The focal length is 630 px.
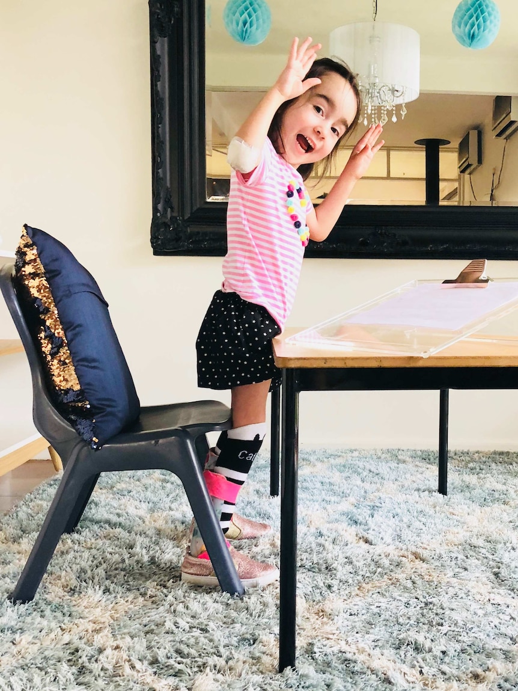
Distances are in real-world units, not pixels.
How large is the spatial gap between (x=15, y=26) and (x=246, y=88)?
91cm

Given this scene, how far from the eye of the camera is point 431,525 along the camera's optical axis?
63.4 inches

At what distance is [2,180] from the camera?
2430 millimetres

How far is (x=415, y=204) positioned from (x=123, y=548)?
166 cm

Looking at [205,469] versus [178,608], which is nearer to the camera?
[178,608]

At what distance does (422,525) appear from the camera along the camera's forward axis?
161cm

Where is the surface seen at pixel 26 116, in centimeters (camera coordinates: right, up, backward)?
(-89, 88, -241)

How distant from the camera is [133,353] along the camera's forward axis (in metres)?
2.50

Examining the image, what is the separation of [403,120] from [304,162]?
3.52 ft

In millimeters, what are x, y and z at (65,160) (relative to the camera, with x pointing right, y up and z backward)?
(-749, 715, -2428)

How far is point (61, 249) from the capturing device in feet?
3.93

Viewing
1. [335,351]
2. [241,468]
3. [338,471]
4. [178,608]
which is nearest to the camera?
[335,351]

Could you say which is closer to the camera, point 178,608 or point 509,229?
point 178,608

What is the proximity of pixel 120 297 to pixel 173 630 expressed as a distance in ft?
5.27

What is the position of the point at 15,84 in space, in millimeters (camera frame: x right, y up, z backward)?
(-931, 997, -2400)

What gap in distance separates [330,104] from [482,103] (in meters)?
1.21

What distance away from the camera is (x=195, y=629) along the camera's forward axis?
3.55ft

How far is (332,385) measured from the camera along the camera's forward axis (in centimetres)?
89

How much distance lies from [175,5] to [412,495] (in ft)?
6.29

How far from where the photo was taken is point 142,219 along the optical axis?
2445mm

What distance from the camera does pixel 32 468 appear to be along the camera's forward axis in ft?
7.59

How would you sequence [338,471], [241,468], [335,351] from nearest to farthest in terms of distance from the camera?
[335,351] → [241,468] → [338,471]
